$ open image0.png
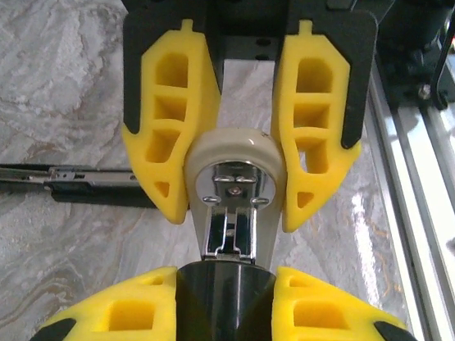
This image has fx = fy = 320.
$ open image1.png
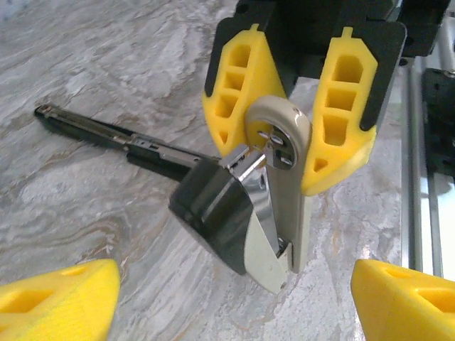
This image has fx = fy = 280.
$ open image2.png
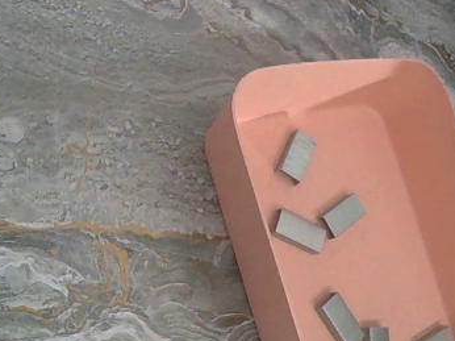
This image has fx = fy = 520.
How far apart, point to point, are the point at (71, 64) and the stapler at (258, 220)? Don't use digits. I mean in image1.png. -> Four hundred sixty-one millimetres
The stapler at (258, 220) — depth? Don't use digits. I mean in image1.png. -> One hundred thirty-one millimetres
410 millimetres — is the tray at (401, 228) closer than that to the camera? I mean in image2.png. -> Yes
